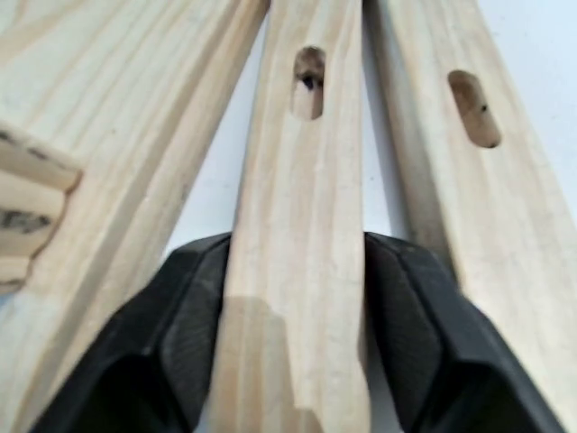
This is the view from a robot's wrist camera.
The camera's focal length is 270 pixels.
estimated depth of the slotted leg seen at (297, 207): 8.7 centimeters
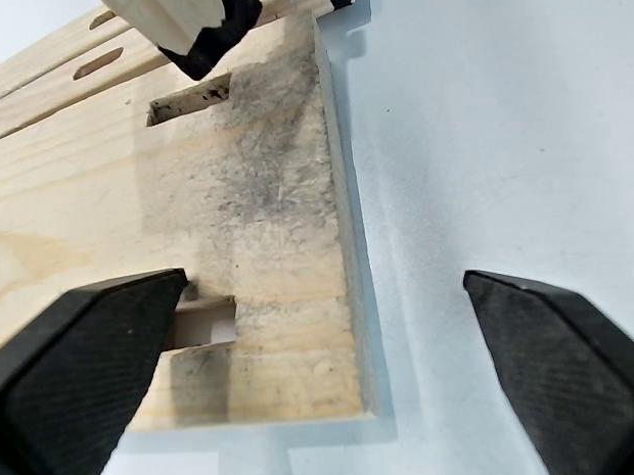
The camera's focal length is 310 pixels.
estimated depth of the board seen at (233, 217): 10.2 centimeters
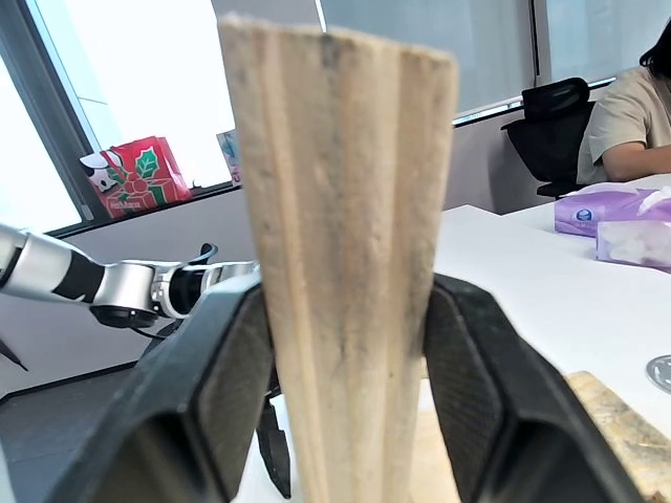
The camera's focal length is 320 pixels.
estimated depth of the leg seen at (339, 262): 7.0 centimeters
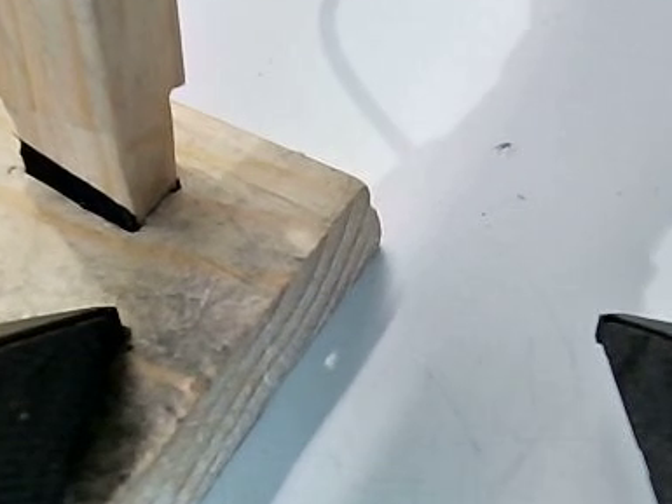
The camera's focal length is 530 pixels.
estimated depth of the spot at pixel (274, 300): 10.2 centimeters
